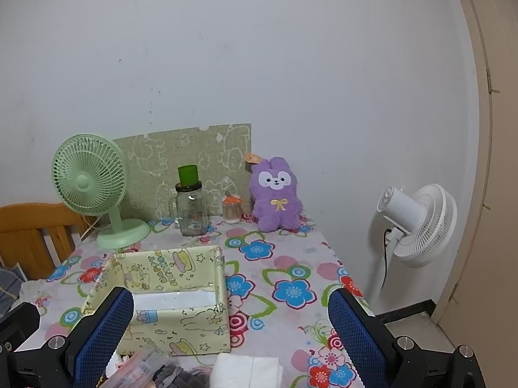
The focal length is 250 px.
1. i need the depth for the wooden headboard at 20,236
~78.2 centimetres
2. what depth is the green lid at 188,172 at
~61.8 centimetres
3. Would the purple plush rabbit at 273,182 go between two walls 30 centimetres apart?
Yes
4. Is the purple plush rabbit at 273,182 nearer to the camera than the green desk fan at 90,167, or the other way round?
The green desk fan
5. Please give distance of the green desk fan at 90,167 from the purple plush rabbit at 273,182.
~47.3 centimetres
